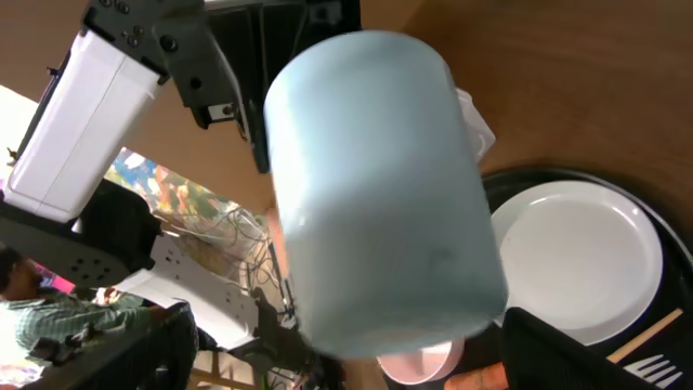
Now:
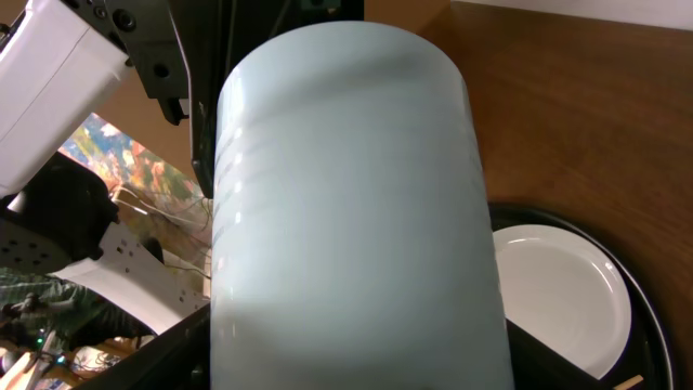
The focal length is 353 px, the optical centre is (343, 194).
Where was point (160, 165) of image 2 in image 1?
[184, 188]
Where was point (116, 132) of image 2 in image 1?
[140, 162]
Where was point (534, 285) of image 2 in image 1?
[561, 240]
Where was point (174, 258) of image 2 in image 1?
[211, 273]
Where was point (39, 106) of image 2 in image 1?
[82, 137]
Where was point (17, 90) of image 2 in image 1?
[63, 125]
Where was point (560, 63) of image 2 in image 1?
[558, 20]
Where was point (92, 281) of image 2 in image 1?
[148, 290]
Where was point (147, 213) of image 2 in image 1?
[179, 236]
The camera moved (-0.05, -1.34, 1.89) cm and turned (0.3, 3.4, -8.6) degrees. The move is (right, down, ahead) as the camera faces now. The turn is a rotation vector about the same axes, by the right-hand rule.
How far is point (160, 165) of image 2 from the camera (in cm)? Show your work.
Same point in image 1: (184, 188)
Lens distortion: small
Corrected for the turn = (184, 188) rotated by (-0.3, -3.4, 8.6) degrees = (161, 164)
Shift in x = 161 - 160 = 1 px, too small to triangulate
Depth by eye ≈ 246.3 cm
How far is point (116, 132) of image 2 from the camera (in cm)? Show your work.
Same point in image 1: (140, 162)
Lens distortion: small
Corrected for the turn = (140, 162) rotated by (-0.3, -3.4, 8.6) degrees = (119, 130)
Shift in x = 119 - 116 = 3 px, too small to triangulate
Depth by eye ≈ 230.4 cm
